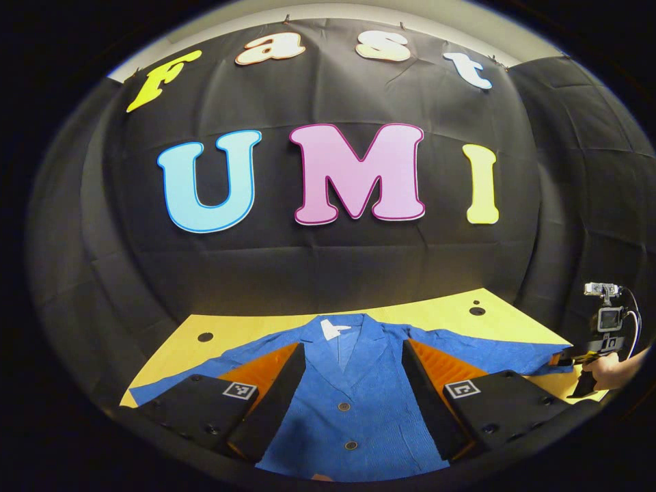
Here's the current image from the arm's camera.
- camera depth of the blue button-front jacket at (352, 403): 30.2 cm
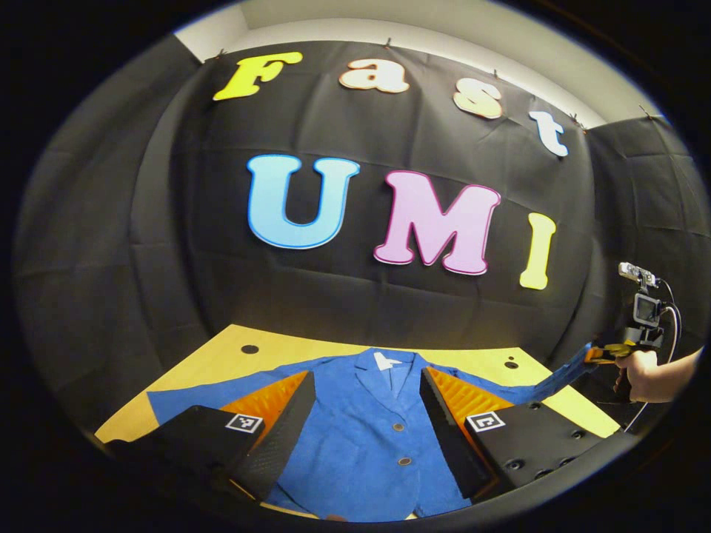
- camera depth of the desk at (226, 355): 56.7 cm
